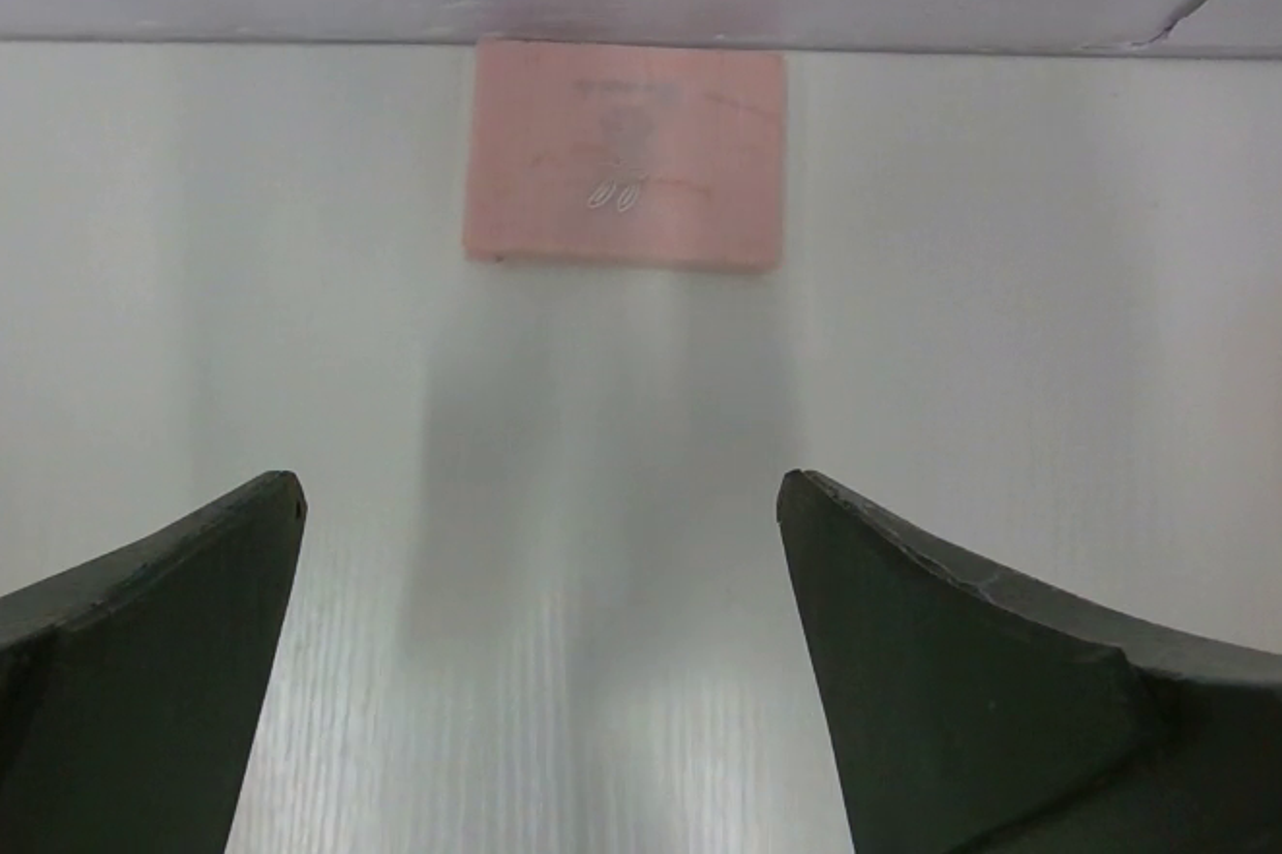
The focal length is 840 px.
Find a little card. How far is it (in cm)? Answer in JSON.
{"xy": [626, 136], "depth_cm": 19.1}
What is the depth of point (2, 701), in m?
0.068
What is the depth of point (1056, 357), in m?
0.192
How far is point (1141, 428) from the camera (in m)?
0.190
